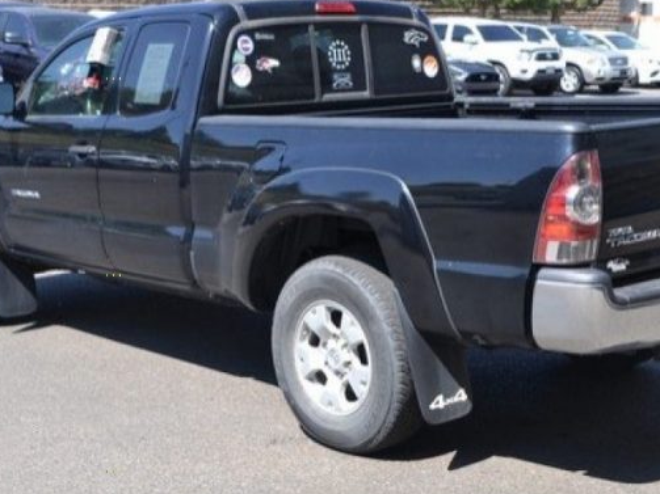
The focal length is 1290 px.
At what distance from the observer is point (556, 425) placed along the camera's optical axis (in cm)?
607

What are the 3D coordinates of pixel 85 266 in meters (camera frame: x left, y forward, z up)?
(1.35, 7.16, -0.11)

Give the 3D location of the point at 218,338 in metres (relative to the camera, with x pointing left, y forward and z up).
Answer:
(0.67, 7.81, -0.55)

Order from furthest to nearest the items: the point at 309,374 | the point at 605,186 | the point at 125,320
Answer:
the point at 125,320 → the point at 309,374 → the point at 605,186

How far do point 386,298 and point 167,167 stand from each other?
153cm

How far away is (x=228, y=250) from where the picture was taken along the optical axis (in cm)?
600

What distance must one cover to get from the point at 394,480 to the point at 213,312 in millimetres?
3311

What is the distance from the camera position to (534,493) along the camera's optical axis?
5178 millimetres

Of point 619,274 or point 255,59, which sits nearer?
point 619,274

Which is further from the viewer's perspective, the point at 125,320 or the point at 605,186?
the point at 125,320

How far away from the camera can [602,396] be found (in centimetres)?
651

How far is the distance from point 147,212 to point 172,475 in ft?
5.13

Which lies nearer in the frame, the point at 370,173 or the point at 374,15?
the point at 370,173

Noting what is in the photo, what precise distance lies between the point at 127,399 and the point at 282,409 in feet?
2.70

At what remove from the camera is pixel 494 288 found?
16.2 feet

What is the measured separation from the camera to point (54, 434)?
6031 mm

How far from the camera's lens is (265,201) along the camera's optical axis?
5.73m

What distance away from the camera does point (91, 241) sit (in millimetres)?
6978

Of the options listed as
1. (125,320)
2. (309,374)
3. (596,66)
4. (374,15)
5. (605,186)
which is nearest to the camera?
(605,186)

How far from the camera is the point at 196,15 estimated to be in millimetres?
6456

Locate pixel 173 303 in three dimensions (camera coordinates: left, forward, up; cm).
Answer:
(106, 879, -38)

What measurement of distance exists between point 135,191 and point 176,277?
497 mm

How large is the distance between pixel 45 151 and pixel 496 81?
2120cm
